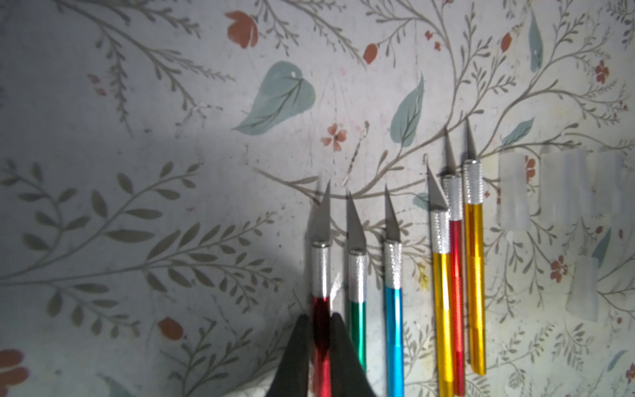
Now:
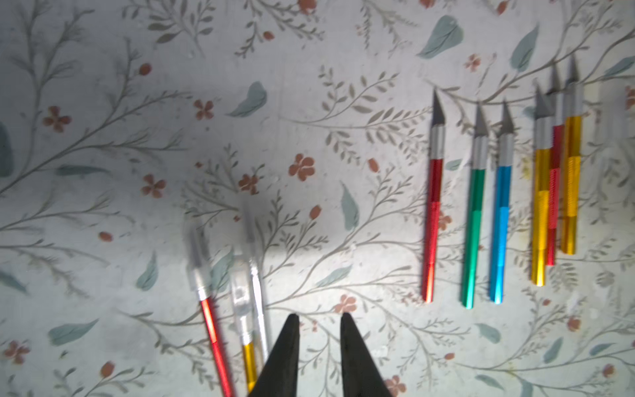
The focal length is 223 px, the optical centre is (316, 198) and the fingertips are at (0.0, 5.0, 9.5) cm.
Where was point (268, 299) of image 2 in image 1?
out of view
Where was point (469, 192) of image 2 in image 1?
[348, 328]
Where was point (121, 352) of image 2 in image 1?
out of view
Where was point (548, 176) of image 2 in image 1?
[448, 284]
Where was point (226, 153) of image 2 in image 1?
out of view
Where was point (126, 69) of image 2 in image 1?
out of view
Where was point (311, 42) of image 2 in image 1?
out of view
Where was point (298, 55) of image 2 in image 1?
out of view
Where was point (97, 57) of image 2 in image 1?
out of view
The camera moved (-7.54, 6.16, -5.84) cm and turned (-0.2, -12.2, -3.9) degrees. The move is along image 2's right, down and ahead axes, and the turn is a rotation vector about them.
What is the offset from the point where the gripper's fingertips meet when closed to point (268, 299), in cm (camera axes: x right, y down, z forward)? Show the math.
Match in image 1: out of view, so can't triangulate
Depth ≈ 15.1 cm
Right of the camera ≈ -3.3 cm
Down from the camera ≈ 6.4 cm
Offset = (right, down, depth) - fingertips = (-3.3, 6.4, 15.1) - (0.0, 5.0, 9.5) = (-3.3, 1.4, 5.6) cm
Between the fingers? no
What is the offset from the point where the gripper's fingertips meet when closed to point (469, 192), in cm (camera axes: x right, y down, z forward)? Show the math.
Match in image 1: (348, 328)
Lens distortion: small
With the camera's turn undone = (348, 328) rotated by (0.2, 12.2, 3.9) degrees = (389, 337)
Parallax in y = 337 - 192 = 145 px
Pixels from centre = 337 - 198 = 139 px
Depth = (focal length * move down - pixels from centre * move ahead) / parallax = (223 * 6.16 - 139 * (-5.84)) / 145 = (1373.68 - (-811.76)) / 145 = 2185.44 / 145 = 15.1 cm
Right of the camera = (x - centre x) * depth / focal length = (469 - 316) * 15.1 / 223 = 10.4 cm
Down from the camera = (y - centre y) * depth / focal length = (192 - 198) * 15.1 / 223 = -0.4 cm
Offset = (right, down, depth) - fingertips = (10.4, -0.4, 15.1) - (0.0, 5.0, 9.5) = (10.4, -5.4, 5.6) cm
Between the fingers? no
